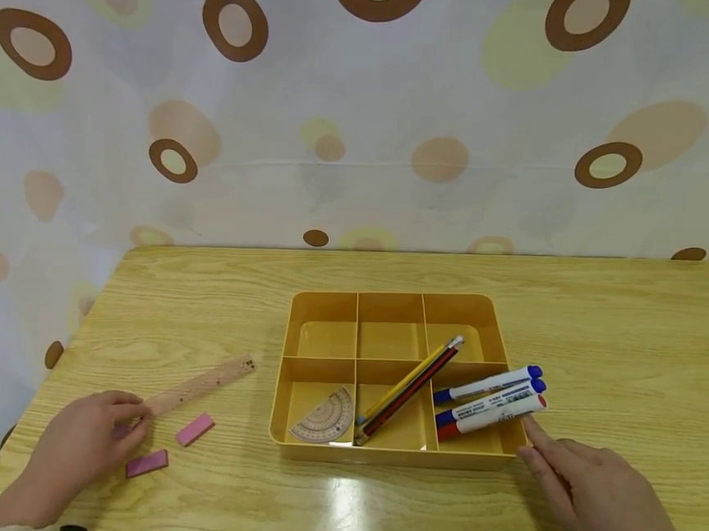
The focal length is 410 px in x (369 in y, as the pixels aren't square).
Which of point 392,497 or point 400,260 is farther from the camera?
point 400,260

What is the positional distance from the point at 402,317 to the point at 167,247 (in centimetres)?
45.0

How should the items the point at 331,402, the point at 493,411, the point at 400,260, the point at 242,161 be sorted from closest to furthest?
1. the point at 493,411
2. the point at 331,402
3. the point at 242,161
4. the point at 400,260

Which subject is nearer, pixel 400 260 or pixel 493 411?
pixel 493 411

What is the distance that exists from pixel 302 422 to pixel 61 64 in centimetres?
52.8

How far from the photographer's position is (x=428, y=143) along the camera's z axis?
1.785ft

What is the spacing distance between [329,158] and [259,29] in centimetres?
19.0

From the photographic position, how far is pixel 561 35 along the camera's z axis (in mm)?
436

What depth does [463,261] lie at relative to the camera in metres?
0.67

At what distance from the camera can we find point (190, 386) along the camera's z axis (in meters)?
0.52

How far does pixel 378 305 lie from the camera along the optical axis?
52.6 centimetres

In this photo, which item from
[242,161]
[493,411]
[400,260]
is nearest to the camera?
[493,411]

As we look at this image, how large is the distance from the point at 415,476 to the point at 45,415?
0.47 meters

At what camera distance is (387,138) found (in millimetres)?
541

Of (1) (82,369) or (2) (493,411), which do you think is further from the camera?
(1) (82,369)

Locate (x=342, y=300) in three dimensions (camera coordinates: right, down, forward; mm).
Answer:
(-16, 52, 531)

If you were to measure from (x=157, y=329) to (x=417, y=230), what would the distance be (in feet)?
1.43

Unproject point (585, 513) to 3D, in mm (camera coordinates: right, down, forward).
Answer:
(182, 218, 328)

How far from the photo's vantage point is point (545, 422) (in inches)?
19.48

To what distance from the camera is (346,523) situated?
418mm

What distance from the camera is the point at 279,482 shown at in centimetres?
44.6

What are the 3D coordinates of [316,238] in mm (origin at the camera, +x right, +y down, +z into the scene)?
(-66, -52, 699)

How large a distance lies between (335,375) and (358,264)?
0.23m
